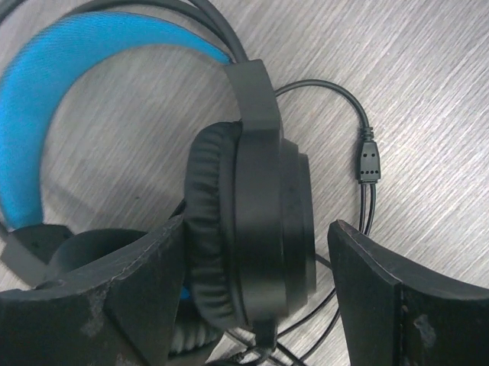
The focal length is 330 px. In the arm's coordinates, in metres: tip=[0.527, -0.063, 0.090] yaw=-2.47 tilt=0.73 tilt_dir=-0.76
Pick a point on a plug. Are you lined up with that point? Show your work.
Plug: at (368, 158)
Going straight down, the gripper lands at: (257, 227)
Offset right in the picture ≈ 0.061 m
Offset up in the picture ≈ 0.027 m
Picture right, in the arm's axes = (cos(yaw), sin(yaw)) = (cos(-2.47), sin(-2.47)) = (-0.783, -0.622)
Picture up, in the arm's axes = (-sin(yaw), cos(yaw)) = (0.622, -0.783)
Move = offset right · picture right + offset up · picture up = 0.061 · (-0.783, -0.622) + 0.027 · (0.622, -0.783) = (-0.031, -0.059) m
Target = tip + move = (0.527, -0.063) + (-0.031, -0.059) = (0.496, -0.122) m
Distance to move = √((-0.031)² + (-0.059)²) = 0.067 m
Lined up (within 0.02 m)? 0.067 ≥ 0.02, so no
